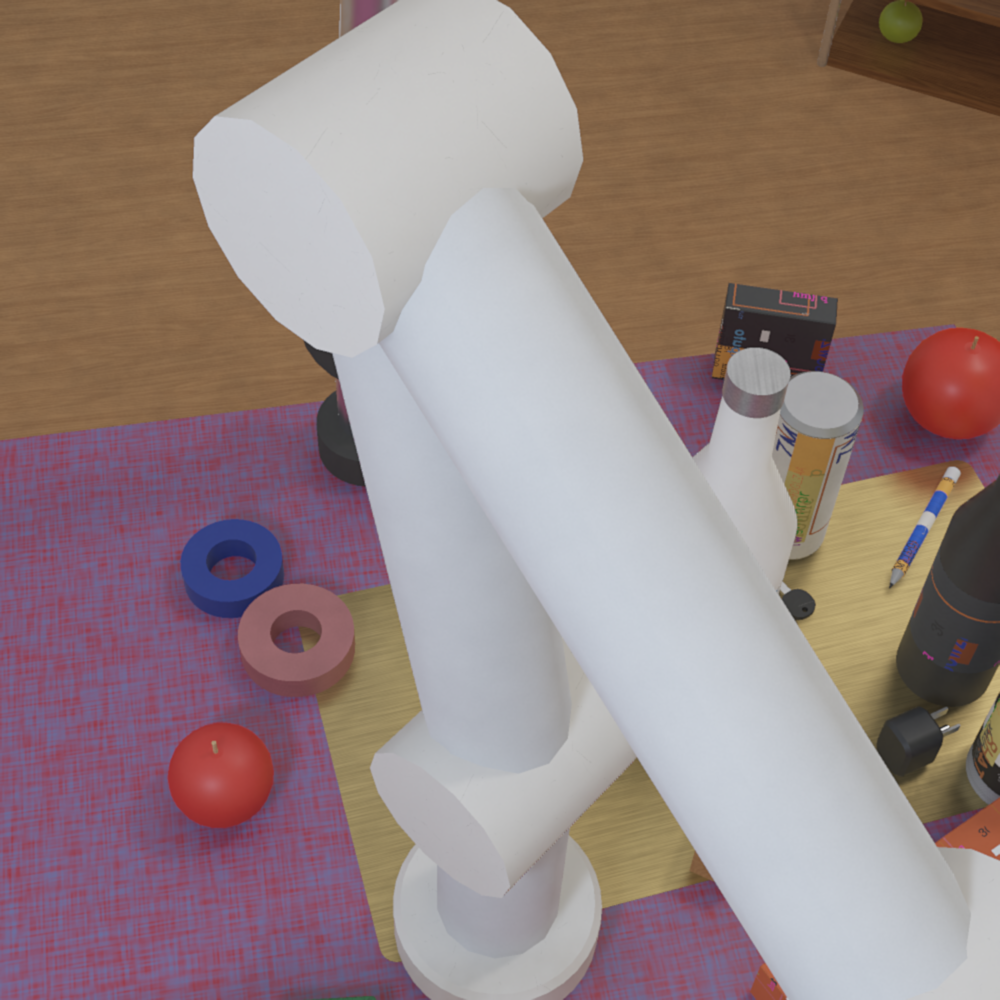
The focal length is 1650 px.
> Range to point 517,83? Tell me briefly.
By my estimate, point 517,83 is 20.5in from the camera.
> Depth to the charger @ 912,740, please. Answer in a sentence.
From the viewpoint of this photo, the charger @ 912,740 is 38.0in away.
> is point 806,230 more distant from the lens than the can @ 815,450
yes
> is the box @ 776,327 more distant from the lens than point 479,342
yes
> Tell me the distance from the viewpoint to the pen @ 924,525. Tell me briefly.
Looking through the camera, the pen @ 924,525 is about 43.2in away.
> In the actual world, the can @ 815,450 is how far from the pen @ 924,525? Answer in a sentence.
The distance of the can @ 815,450 from the pen @ 924,525 is about 5.8in.
